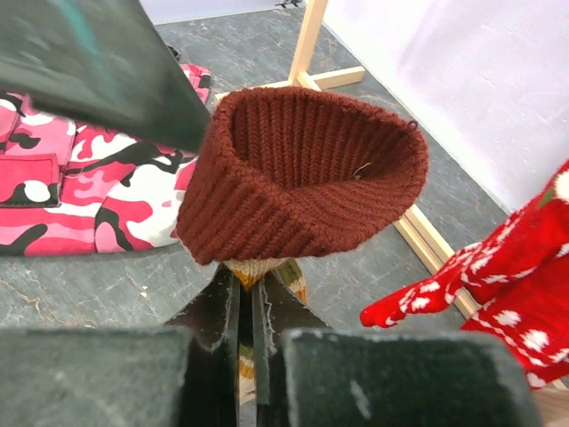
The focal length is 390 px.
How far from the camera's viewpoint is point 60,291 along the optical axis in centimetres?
37.0

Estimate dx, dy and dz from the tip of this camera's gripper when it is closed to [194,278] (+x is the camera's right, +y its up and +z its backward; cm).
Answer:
(-8.4, -5.3, -26.0)

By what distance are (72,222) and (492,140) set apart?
1.874 feet

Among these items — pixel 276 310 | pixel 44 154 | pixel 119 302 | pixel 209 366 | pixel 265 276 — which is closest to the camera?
pixel 209 366

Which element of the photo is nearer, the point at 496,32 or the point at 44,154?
the point at 44,154

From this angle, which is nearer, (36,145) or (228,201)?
(228,201)

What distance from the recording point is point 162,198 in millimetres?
414

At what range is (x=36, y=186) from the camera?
39.0 cm

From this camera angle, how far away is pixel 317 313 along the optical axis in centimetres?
41.9

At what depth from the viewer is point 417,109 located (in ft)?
2.179

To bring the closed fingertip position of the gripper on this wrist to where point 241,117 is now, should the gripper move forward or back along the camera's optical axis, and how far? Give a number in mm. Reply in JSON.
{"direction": "back", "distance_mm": 48}

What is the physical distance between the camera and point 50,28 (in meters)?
0.064

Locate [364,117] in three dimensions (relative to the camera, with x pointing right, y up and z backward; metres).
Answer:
(0.022, 0.026, -0.107)

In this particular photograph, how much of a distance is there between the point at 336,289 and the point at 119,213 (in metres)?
0.252

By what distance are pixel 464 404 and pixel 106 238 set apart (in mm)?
406

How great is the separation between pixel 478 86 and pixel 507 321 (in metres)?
0.468

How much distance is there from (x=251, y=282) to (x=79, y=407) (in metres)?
0.080

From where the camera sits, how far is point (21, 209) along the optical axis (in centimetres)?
37.9

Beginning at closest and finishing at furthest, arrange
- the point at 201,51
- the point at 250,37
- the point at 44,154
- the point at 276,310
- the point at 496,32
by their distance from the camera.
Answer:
the point at 276,310
the point at 44,154
the point at 496,32
the point at 201,51
the point at 250,37

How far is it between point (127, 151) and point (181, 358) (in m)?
0.454

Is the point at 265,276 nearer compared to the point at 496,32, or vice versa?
the point at 265,276

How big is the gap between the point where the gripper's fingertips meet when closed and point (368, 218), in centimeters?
6.6

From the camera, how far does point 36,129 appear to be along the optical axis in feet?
1.415

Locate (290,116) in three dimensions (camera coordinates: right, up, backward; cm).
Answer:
(0.1, 2.7, -10.9)

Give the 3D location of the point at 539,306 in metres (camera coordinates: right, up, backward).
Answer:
(0.124, -0.045, -0.197)

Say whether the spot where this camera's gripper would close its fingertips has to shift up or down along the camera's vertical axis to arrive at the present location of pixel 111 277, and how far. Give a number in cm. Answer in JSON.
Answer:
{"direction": "down", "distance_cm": 5.1}

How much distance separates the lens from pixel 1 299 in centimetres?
35.2
